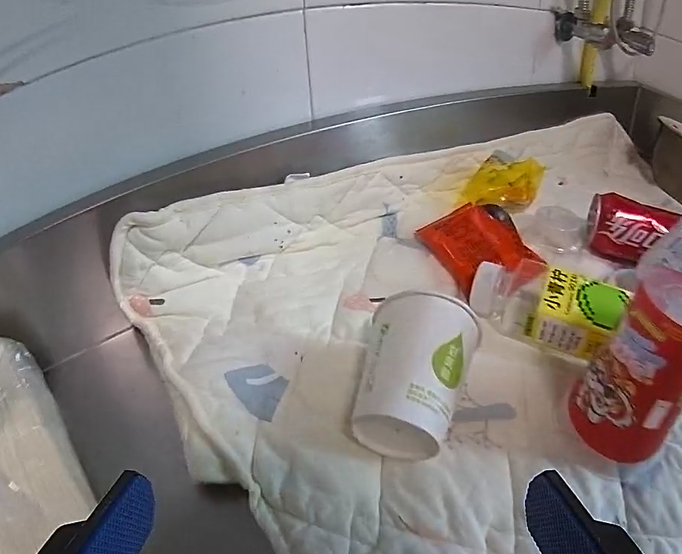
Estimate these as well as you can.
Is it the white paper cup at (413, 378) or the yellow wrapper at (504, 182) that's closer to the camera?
white paper cup
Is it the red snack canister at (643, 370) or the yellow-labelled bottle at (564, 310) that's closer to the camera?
red snack canister
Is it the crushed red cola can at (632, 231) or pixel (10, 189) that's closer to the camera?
pixel (10, 189)
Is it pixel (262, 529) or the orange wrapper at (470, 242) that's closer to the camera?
pixel (262, 529)
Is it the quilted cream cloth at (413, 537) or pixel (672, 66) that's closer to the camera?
quilted cream cloth at (413, 537)
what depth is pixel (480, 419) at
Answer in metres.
0.282
